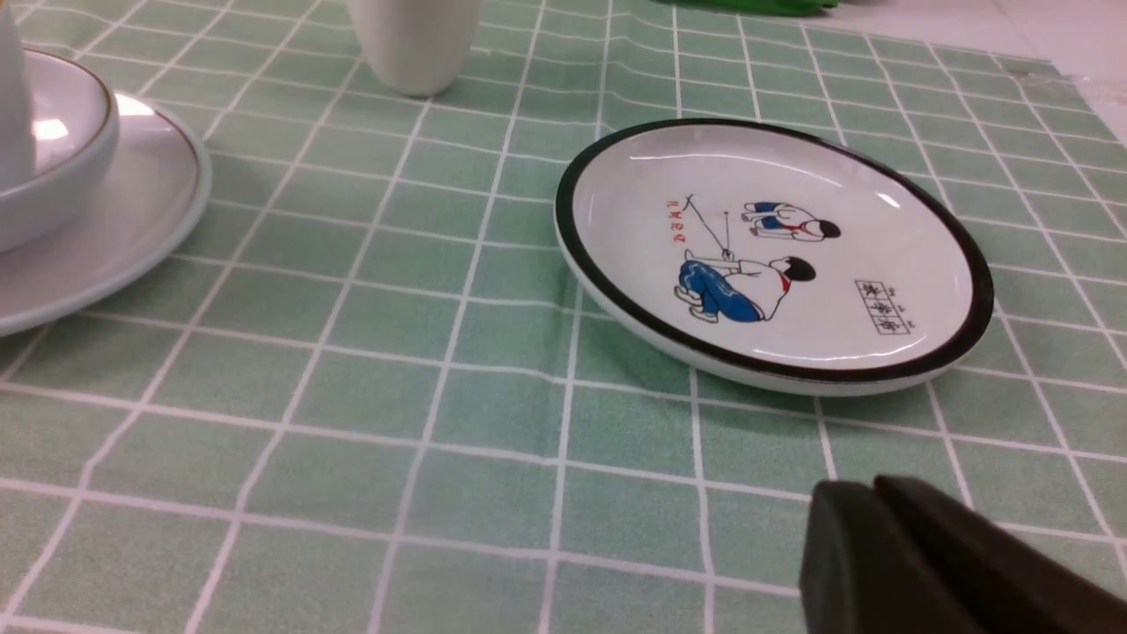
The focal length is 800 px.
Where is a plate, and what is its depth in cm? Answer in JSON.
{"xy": [757, 245], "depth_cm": 38.0}
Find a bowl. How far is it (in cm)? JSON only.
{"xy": [72, 95], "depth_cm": 32.8}
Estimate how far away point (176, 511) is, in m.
0.248
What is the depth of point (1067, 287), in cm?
39.9
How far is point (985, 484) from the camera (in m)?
0.299
